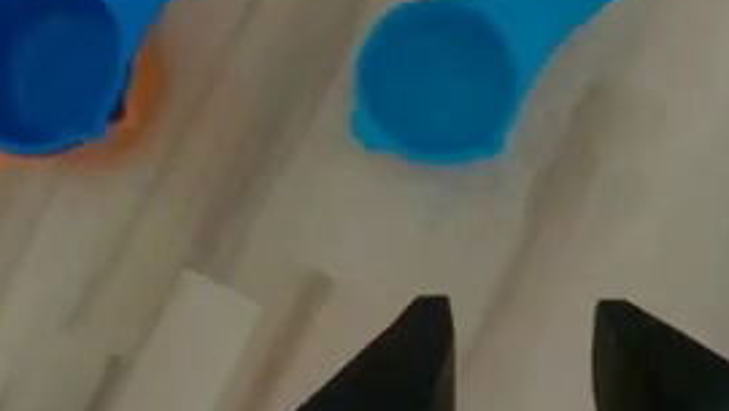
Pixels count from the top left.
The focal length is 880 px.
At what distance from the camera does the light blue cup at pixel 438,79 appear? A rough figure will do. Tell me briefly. Close to 38 cm.
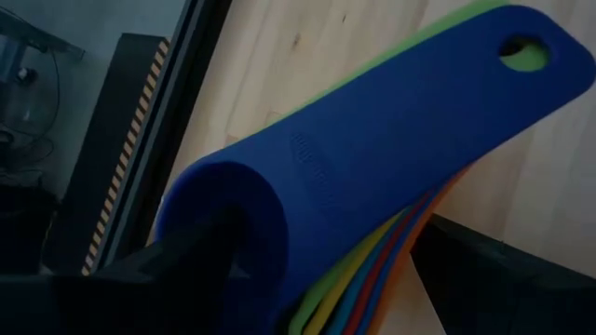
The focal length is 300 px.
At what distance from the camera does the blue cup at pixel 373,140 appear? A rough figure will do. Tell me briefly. Close to 8 cm.
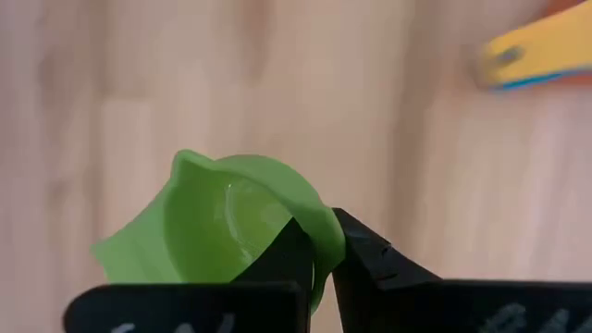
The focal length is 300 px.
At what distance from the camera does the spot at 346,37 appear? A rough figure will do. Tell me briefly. Close to 24 cm.
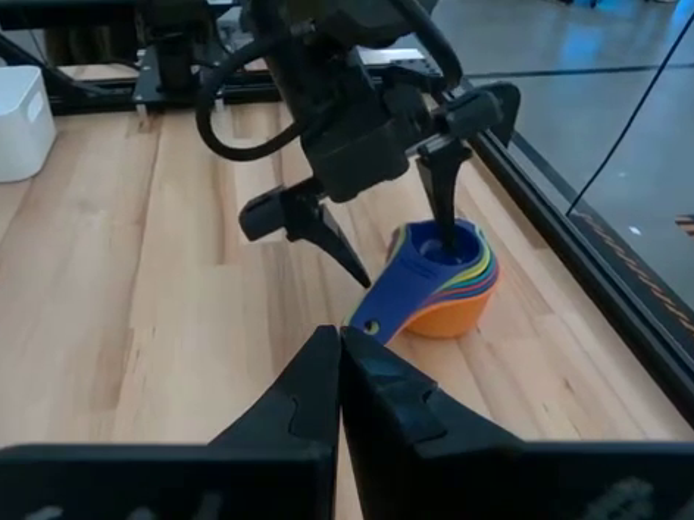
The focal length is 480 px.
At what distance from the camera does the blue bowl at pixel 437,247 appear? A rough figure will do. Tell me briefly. Close to 37 cm.
